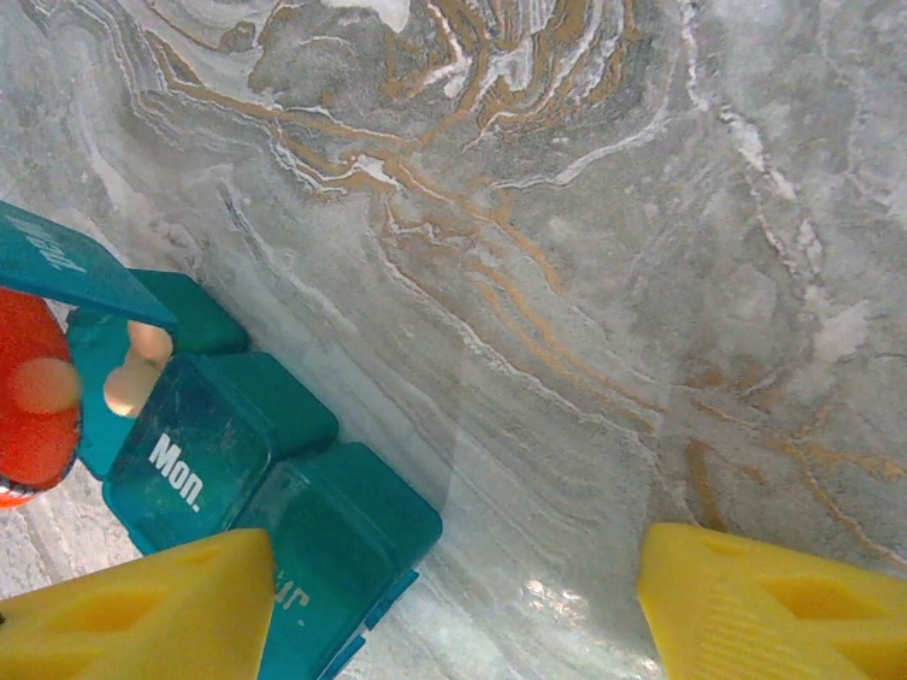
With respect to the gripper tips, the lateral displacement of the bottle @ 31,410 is 6.6 cm to the left.
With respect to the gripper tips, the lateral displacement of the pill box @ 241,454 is 3.8 cm to the left.
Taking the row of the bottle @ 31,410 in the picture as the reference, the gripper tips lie below it.
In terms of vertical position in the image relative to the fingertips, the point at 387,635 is further down.
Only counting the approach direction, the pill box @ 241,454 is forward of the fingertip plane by 0.9 cm.
